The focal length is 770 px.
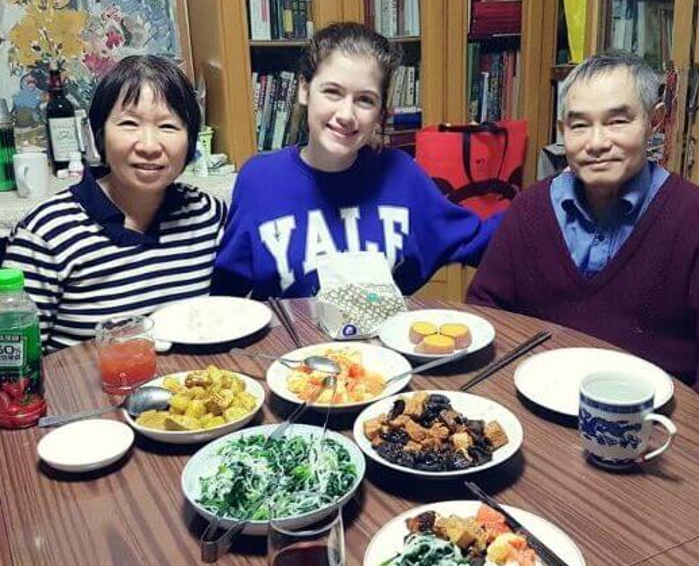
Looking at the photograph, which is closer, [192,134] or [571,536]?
[571,536]

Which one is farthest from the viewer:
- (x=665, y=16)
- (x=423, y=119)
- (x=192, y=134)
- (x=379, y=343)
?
(x=423, y=119)

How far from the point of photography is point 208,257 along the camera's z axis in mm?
1835

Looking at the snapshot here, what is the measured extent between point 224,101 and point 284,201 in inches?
44.9

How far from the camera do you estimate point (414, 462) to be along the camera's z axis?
98cm

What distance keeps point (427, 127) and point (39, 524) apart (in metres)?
2.60

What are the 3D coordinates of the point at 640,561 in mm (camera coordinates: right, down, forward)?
(318, 304, 828)

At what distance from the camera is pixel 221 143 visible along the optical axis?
9.74ft

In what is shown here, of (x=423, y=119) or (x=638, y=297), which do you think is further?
(x=423, y=119)

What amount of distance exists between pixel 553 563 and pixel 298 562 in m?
0.27

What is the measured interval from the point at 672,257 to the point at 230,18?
1.90 m

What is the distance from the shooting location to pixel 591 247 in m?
1.70

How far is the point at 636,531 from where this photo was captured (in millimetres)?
880

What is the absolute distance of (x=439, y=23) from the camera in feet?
10.5

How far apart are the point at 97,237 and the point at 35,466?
27.3 inches

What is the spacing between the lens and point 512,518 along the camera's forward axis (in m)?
0.87

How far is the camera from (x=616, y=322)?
1642mm

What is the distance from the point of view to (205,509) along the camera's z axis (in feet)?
2.95

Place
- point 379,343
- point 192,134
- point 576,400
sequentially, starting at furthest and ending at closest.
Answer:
point 192,134, point 379,343, point 576,400

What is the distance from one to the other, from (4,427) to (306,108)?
3.60 ft

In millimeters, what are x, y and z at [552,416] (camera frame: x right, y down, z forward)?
(309, 203, 1161)

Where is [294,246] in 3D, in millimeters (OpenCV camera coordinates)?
(-134, -89, 1898)

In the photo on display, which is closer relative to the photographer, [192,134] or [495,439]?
[495,439]
